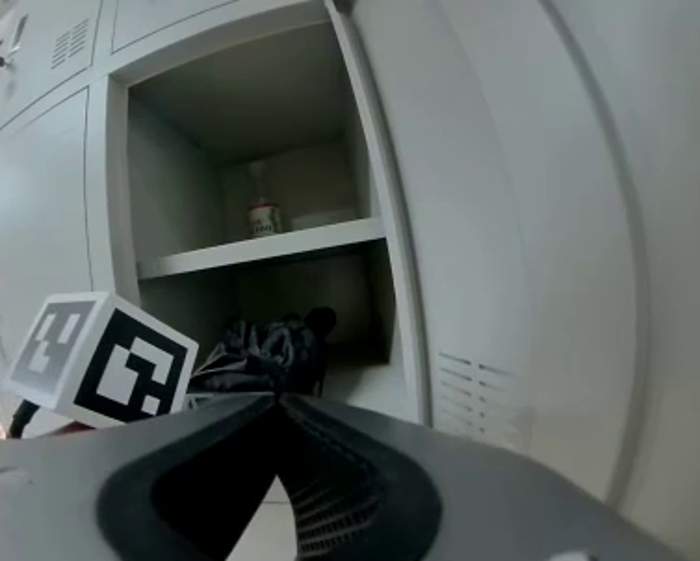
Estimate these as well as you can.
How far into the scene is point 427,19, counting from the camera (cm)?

Around 13 cm.

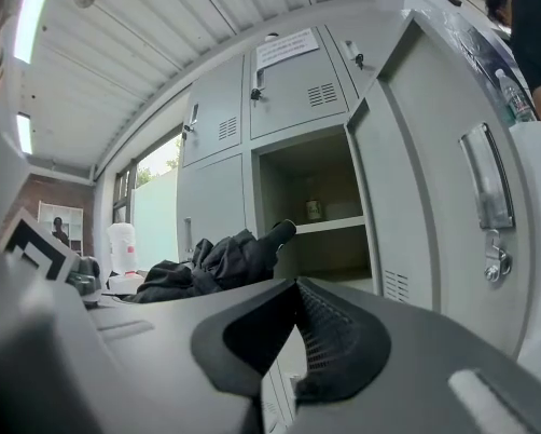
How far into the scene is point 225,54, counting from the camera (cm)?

Around 104 cm.

